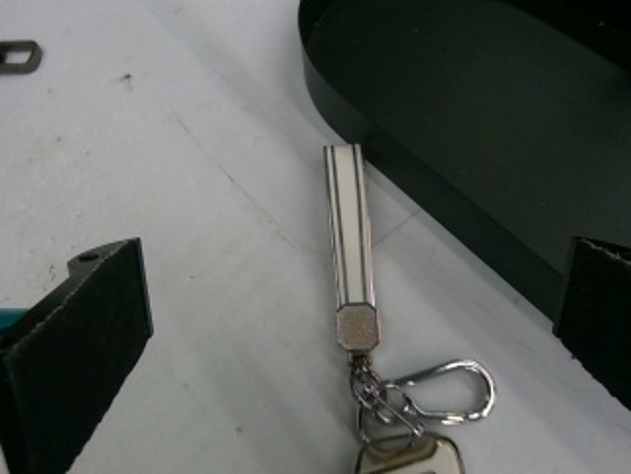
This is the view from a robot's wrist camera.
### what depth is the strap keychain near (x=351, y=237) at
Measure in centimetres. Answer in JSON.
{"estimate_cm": 17.9}

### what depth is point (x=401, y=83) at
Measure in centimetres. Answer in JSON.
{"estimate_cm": 22.2}

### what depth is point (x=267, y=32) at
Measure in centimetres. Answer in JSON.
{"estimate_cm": 24.3}

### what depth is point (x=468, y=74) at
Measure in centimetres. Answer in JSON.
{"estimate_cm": 22.2}

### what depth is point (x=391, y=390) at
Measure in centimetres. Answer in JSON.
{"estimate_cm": 16.0}

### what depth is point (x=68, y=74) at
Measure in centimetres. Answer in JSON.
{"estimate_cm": 23.7}

